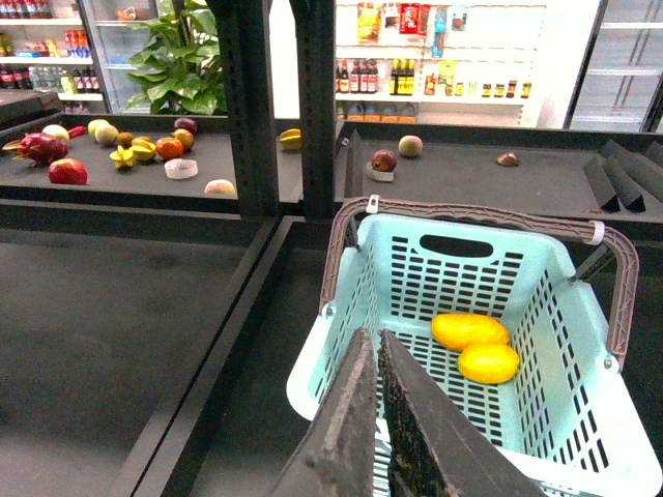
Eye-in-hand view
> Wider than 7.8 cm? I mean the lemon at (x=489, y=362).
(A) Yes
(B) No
B
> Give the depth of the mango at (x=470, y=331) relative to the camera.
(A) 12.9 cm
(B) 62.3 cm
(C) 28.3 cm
B
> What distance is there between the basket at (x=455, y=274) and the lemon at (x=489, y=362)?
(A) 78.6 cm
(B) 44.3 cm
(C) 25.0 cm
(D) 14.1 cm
D
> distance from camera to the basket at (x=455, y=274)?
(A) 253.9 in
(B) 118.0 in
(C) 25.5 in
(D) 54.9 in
C
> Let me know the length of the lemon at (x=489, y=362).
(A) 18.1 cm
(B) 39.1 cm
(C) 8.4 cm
C
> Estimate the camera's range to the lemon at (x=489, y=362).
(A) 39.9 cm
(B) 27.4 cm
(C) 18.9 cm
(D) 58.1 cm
D
